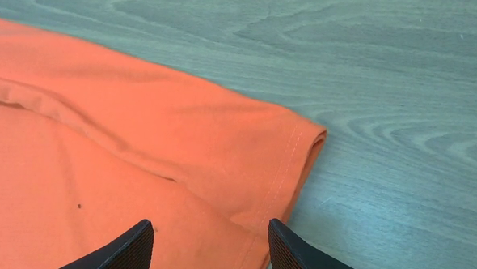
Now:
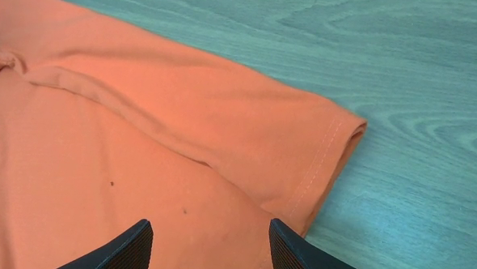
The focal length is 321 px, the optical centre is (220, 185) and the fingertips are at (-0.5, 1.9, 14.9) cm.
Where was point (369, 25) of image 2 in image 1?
[322, 34]
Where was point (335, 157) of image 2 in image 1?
[299, 166]
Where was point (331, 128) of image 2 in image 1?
[292, 138]
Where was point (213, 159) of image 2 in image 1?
[181, 175]
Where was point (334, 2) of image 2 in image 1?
[287, 13]
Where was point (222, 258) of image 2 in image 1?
out of view
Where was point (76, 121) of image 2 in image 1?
[36, 141]
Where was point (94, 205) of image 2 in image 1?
[62, 229]
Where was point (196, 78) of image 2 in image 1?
[158, 93]
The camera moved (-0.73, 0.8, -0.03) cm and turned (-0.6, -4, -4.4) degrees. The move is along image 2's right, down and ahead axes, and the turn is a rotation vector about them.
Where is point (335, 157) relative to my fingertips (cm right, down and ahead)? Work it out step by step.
Same point in image 1: (299, 166)
Lens distortion: small
With the camera's turn undone = (299, 166) rotated by (0.6, 4, 4.4) degrees = (325, 169)
Shift in y = 169 − 157 = 12 px
Pixels from centre = 169 − 185 = -16 px
Depth = (focal length × move down − pixels from centre × move ahead) / shift = (321 × 0.8 − (-16) × (-0.03)) / 12 = (256.8 − 0.48) / 12 = 256.32 / 12 = 21.4 cm
Right of the camera = (x − centre x) × depth / focal length = (335 − 220) × 21.4 / 321 = 7.7 cm
Down from the camera = (y − centre y) × depth / focal length = (157 − 185) × 21.4 / 321 = -1.9 cm
From the fingertips = (right, down, depth) − fingertips = (7.7, -1.9, 21.4) − (-0.5, 1.9, 14.9) = (8.2, -3.8, 6.5) cm
Between the fingers? no
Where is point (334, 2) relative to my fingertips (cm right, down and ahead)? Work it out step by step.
Same point in image 1: (287, 13)
Lens distortion: small
With the camera's turn undone = (287, 13) rotated by (0.6, 4, 4.4) degrees = (325, 12)
Shift in y = 12 − 2 = 10 px
Pixels from centre = 12 − 185 = -173 px
Depth = (focal length × move down − pixels from centre × move ahead) / shift = (321 × 0.8 − (-173) × (-0.03)) / 10 = (256.8 − 5.19) / 10 = 251.61 / 10 = 25.2 cm
Right of the camera ≈ 9.0 cm
Down from the camera ≈ -14.6 cm
From the fingertips = (right, down, depth) − fingertips = (9.0, -14.6, 25.2) − (-0.5, 1.9, 14.9) = (9.5, -16.5, 10.3) cm
Between the fingers? no
